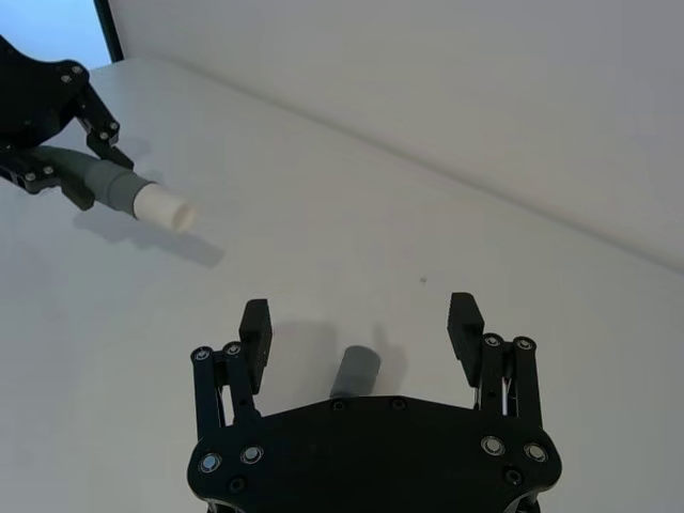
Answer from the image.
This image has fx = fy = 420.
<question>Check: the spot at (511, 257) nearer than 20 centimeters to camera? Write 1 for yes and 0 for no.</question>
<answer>0</answer>
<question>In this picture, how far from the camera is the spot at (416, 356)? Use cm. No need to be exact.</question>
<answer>31 centimeters</answer>
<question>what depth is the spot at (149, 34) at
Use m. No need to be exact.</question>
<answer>0.66 meters</answer>
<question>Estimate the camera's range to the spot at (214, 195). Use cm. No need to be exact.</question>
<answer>42 centimeters</answer>
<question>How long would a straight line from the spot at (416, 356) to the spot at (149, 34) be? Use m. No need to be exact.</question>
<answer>0.65 meters</answer>
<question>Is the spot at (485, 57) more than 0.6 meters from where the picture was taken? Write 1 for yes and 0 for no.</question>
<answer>0</answer>
